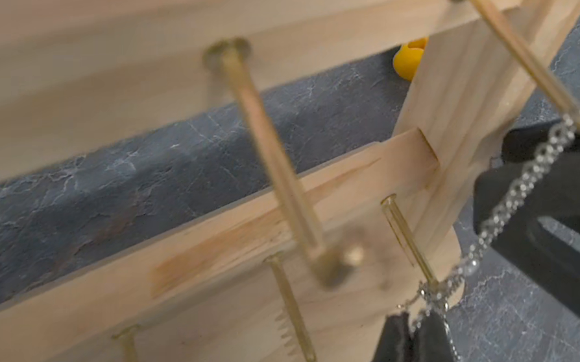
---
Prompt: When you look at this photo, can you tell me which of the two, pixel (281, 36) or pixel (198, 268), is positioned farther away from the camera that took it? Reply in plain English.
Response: Pixel (198, 268) is more distant.

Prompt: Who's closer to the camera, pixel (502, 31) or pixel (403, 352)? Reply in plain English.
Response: Pixel (502, 31).

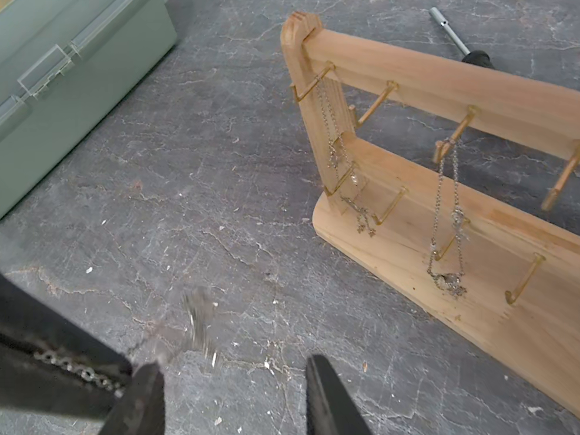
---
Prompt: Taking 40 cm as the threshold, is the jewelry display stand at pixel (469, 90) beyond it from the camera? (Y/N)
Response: N.

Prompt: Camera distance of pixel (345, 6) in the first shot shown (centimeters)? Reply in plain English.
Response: Estimated at 6.0 cm.

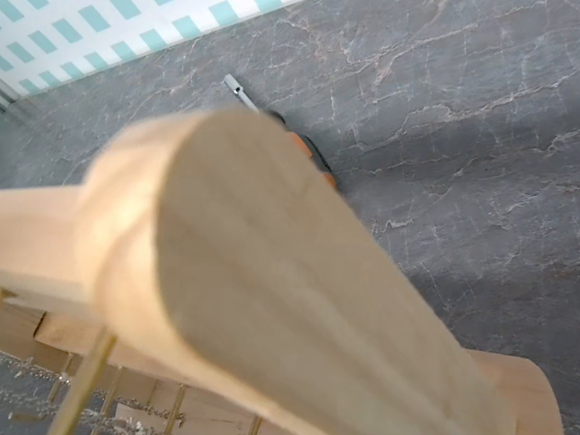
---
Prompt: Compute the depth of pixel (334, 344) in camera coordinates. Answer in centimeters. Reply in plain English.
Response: That's 6.5 cm.

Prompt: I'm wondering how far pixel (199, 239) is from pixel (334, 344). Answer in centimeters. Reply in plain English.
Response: That's roughly 2.8 cm.

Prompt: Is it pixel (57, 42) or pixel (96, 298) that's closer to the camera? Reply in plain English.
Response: It looks like pixel (96, 298) is nearer.

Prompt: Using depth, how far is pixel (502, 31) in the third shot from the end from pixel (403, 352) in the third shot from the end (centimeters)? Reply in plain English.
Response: Close to 5.9 cm.

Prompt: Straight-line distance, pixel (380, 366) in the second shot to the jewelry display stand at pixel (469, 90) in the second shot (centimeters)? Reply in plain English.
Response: Approximately 20.1 cm.

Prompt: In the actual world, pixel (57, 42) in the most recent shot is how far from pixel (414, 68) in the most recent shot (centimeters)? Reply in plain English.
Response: Looks like 56.0 cm.

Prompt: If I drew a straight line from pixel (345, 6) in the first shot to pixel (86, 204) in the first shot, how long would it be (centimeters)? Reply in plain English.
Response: Straight line: 21.2 cm.

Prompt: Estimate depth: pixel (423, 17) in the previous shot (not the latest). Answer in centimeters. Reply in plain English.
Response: I'd say 49.2 cm.

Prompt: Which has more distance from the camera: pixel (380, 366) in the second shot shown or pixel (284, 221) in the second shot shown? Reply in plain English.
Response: Pixel (284, 221) in the second shot shown, I'd say.

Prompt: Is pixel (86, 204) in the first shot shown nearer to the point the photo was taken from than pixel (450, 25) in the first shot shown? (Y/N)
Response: N.

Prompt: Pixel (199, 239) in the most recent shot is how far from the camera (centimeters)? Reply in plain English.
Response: Estimated at 4.6 cm.

